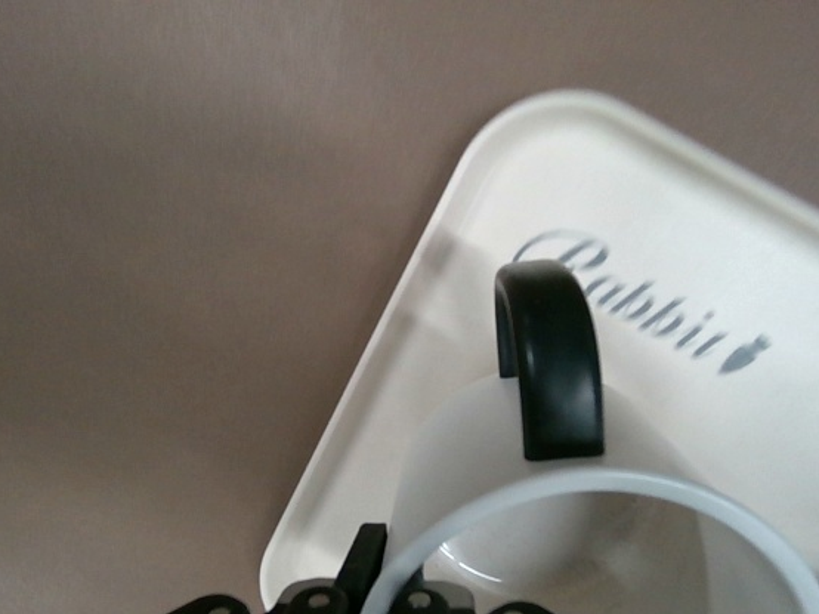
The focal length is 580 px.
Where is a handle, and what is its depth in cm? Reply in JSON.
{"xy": [547, 348], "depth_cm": 11.0}
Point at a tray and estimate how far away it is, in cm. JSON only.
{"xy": [741, 304], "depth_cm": 18.1}
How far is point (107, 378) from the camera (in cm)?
21.3
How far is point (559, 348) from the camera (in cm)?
11.0
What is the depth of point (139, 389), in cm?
21.3
